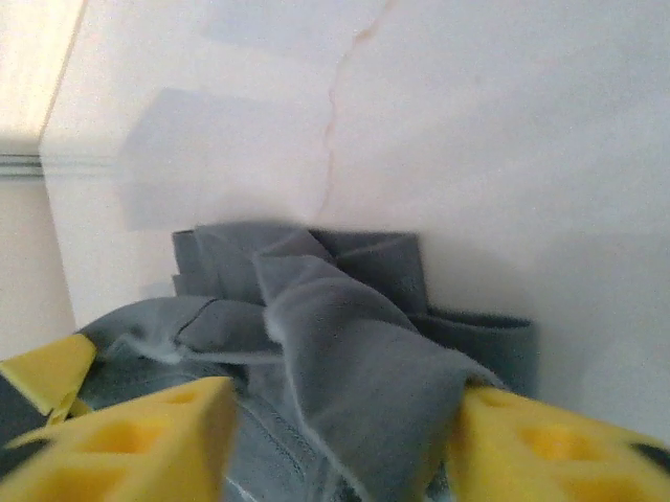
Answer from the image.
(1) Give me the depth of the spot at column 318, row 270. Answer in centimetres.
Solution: 17.8
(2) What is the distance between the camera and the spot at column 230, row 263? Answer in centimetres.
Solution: 25.1
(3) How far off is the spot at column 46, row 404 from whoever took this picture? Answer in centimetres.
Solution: 19.8
